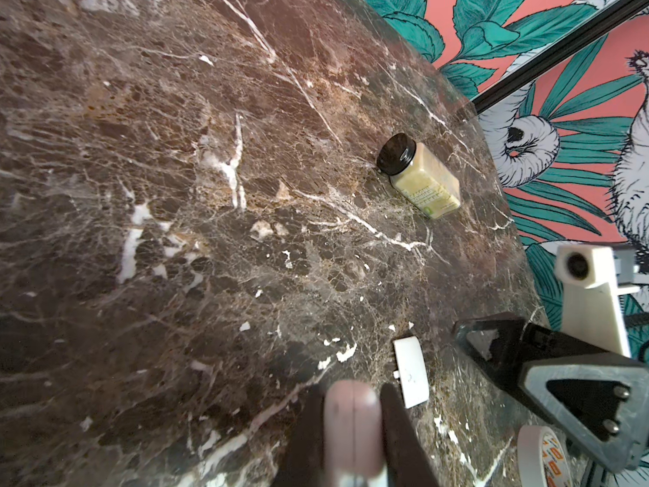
Which one is farther, camera-wise: the surface at (299, 111) or the surface at (325, 31)?

the surface at (325, 31)

Of the surface at (127, 371) and the surface at (580, 233), which lies nearer to the camera?

the surface at (127, 371)

Depth difference? the surface at (597, 450) vs. the surface at (30, 481).

5.6 cm

What depth does the camera see the surface at (511, 330) at?

25.9 cm

Distance of the surface at (580, 233) relative to the surface at (511, 330)?

48.6 cm

